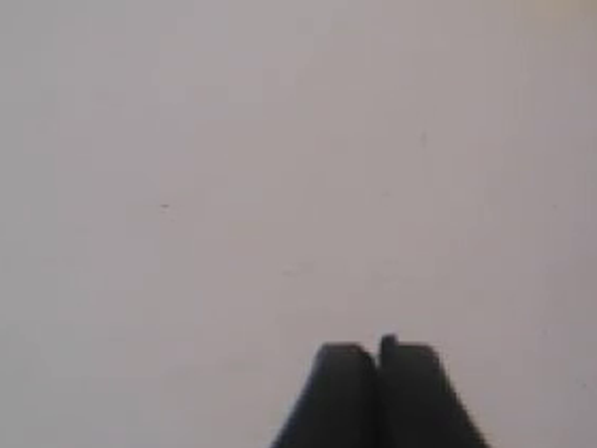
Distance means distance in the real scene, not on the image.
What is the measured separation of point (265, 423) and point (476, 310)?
65 millimetres

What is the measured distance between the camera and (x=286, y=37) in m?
0.382

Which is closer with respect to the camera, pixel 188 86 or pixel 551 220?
pixel 551 220

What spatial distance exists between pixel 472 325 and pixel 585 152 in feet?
0.266

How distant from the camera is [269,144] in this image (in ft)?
1.116

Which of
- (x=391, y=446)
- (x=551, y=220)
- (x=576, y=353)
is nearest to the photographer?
(x=391, y=446)

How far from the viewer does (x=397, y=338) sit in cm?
28.0

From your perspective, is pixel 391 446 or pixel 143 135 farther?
pixel 143 135

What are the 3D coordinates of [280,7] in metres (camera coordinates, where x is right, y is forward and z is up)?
(-0.007, 0.395, 0.082)

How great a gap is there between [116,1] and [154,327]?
166 mm

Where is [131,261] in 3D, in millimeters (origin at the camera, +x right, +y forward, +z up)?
(-48, 307, -10)

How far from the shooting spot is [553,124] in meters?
0.339

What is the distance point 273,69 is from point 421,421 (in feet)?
0.922

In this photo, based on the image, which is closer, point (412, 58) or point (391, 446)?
point (391, 446)

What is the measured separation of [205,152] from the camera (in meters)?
0.338

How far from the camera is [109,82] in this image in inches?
14.52

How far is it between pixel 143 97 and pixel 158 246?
7.2 cm

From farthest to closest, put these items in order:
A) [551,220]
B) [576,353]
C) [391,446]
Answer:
[551,220]
[576,353]
[391,446]

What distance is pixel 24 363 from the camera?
0.283 m

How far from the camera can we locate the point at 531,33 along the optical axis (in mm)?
375

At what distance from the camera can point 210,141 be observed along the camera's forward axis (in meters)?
0.343

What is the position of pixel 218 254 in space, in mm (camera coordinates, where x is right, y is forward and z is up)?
(-23, 306, -9)
